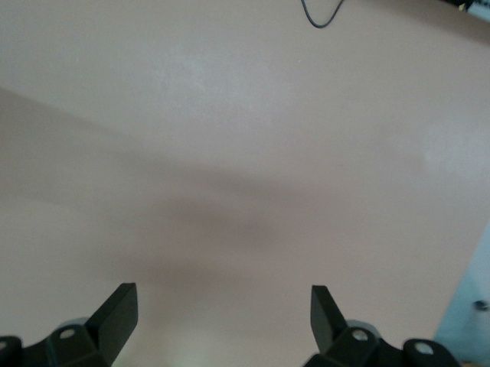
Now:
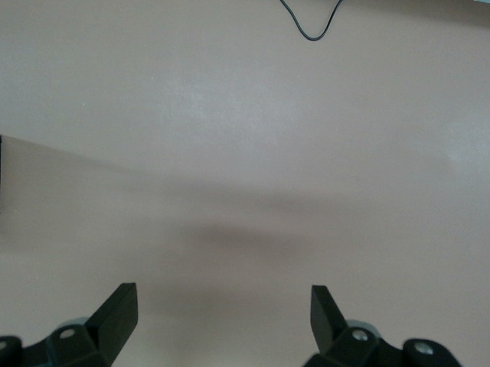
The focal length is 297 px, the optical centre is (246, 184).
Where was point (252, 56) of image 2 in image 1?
[257, 34]
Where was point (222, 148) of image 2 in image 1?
[217, 123]
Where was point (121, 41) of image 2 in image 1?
out of view
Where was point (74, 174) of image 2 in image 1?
[62, 132]
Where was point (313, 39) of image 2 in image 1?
[318, 26]
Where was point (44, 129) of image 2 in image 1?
[31, 80]
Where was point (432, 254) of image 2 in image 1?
[397, 243]
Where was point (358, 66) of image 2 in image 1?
[356, 59]
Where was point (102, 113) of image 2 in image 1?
[97, 72]
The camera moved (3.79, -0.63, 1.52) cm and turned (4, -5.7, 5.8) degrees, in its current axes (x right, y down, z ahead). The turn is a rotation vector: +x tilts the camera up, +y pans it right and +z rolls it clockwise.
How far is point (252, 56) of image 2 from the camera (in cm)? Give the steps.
Same point in image 1: (257, 34)
Lens distortion: small
Without the rotation = (257, 34) rotated by (-4, 5.7, -5.8) degrees = (272, 57)
Parallax in x = 272 − 252 = 20 px
Pixels from centre = 272 − 246 = 26 px
Depth = (focal length × move right − pixels from centre × move ahead) / parallax = (297 × 3.79 − 26 × 1.52) / 20 = (1125.63 − 39.52) / 20 = 1086.11 / 20 = 54.3 cm
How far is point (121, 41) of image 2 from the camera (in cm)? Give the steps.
Same point in image 1: out of view, so can't triangulate
Estimated depth ≈ 52.8 cm
